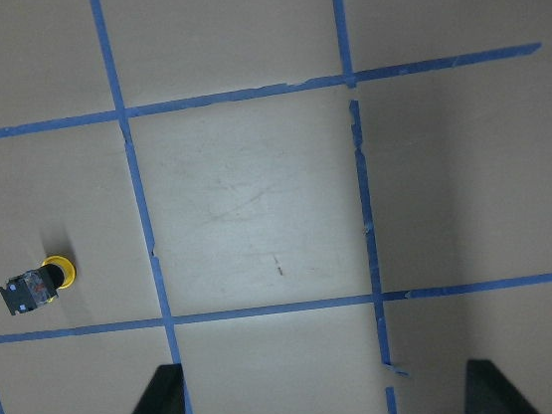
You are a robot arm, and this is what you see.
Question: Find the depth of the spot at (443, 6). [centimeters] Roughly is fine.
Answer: 44

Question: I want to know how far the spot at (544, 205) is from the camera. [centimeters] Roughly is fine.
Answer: 47

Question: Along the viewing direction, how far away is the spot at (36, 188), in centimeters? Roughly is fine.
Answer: 52

